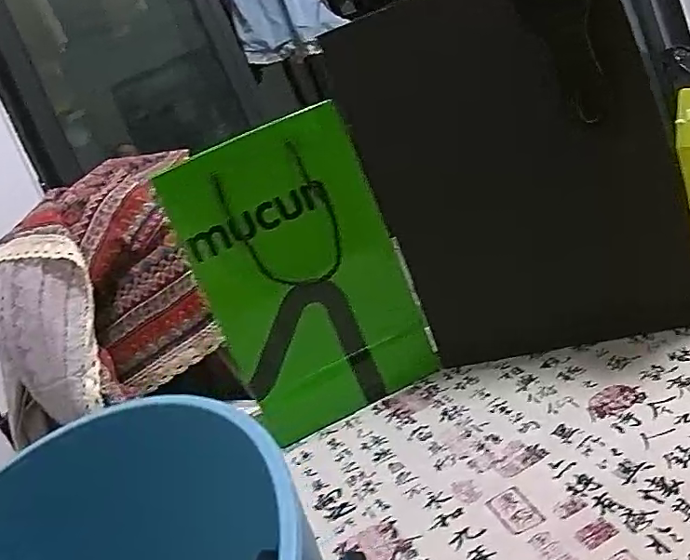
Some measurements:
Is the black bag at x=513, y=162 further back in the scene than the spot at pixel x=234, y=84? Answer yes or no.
No.

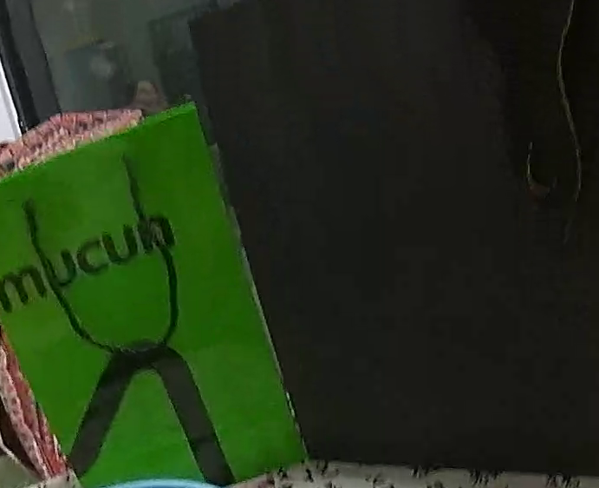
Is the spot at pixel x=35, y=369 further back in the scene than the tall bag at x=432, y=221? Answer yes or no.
Yes.

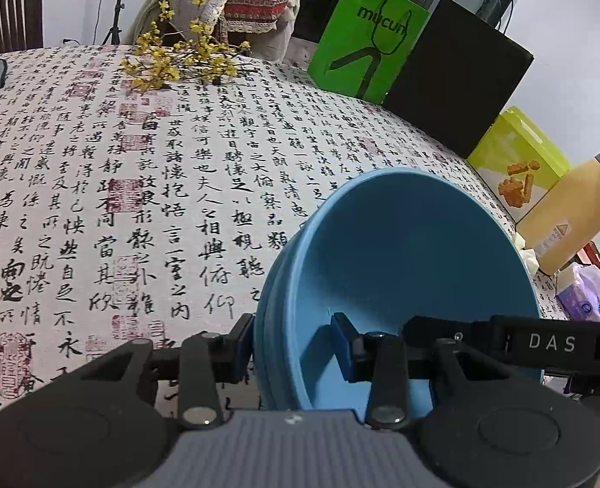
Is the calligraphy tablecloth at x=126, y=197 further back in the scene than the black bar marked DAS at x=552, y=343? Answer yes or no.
Yes.

